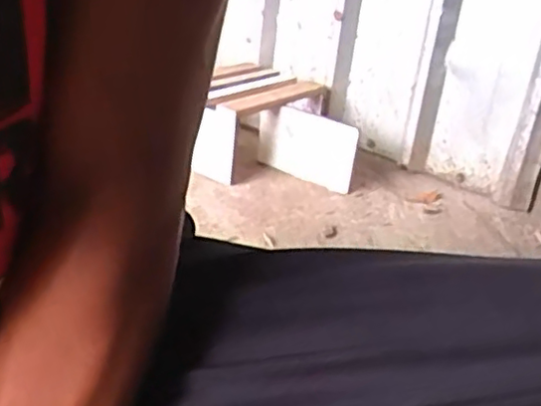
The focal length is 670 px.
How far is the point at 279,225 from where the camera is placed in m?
1.303

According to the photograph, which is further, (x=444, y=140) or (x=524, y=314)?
(x=444, y=140)

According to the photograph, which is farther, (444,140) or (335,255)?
(444,140)

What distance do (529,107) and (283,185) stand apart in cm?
52.8

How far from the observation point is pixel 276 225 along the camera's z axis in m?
1.305

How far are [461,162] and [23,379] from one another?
4.402 ft

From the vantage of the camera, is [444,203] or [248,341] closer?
[248,341]

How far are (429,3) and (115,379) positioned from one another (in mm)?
1326

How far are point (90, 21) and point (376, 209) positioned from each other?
1.228m

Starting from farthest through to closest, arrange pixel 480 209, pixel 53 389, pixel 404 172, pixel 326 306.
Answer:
pixel 404 172 → pixel 480 209 → pixel 326 306 → pixel 53 389

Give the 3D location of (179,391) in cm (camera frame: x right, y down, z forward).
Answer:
(-4.5, 9.4, 33.1)

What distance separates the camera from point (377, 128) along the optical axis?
1.621m

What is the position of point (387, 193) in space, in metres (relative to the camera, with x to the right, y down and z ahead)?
(0.255, -0.020, 1.469)

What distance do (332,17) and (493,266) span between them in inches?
54.19

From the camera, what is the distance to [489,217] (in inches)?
55.84

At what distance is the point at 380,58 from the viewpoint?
5.130 ft

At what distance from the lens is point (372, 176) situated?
158.4 cm

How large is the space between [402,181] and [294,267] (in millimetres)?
1283

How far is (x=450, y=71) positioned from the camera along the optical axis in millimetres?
1467

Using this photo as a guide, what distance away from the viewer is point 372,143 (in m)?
1.634

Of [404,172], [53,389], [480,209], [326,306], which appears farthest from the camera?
[404,172]

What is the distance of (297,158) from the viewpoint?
1458 mm

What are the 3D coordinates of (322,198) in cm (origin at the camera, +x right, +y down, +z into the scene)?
(11.2, -0.9, 143.7)
